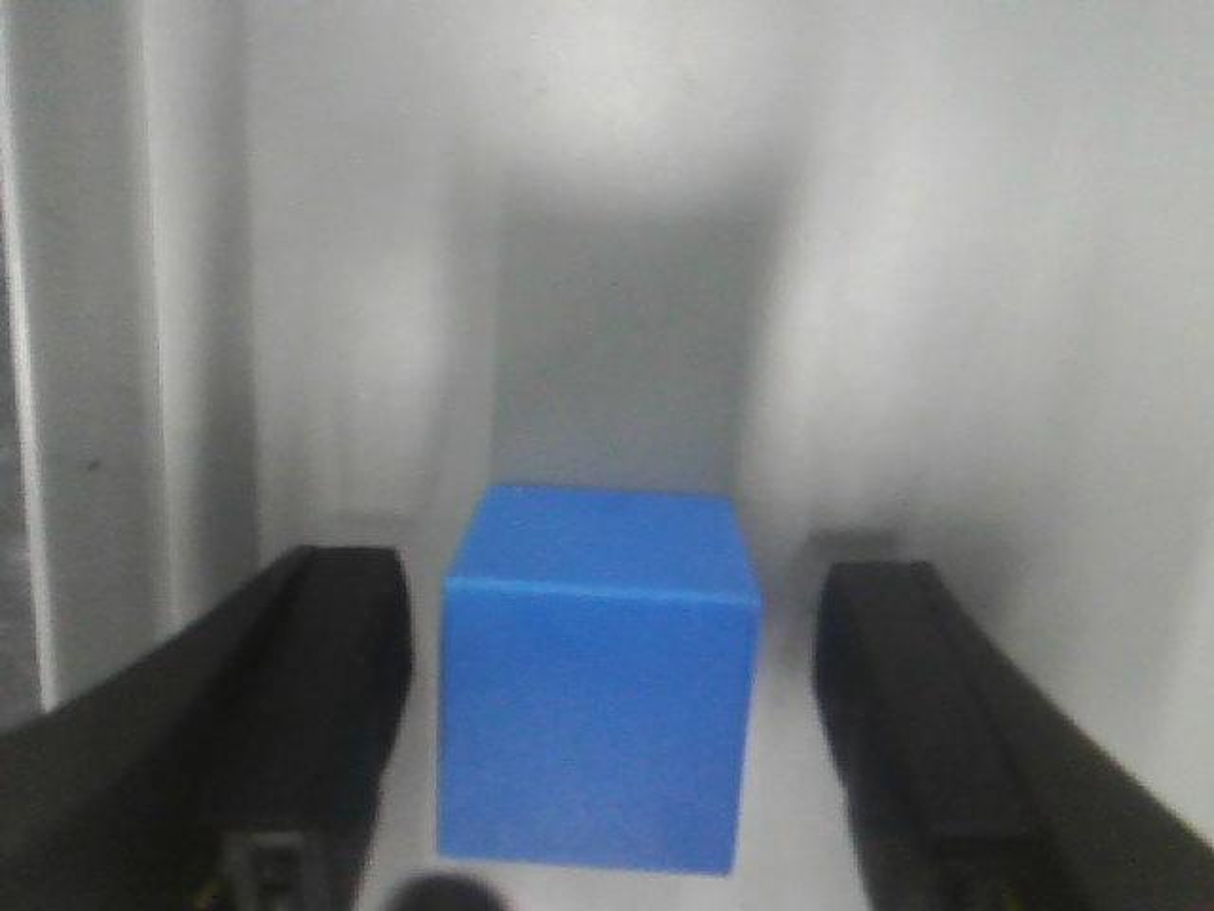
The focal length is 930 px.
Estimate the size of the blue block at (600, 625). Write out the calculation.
Physical size ≈ 4.6 cm
Edges: (587, 864), (608, 491)
Size in pixels = √((608 - 587)² + (864 - 491)²) = 374 px
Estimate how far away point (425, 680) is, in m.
0.137
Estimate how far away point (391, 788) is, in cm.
14.0
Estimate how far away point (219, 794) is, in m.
0.079
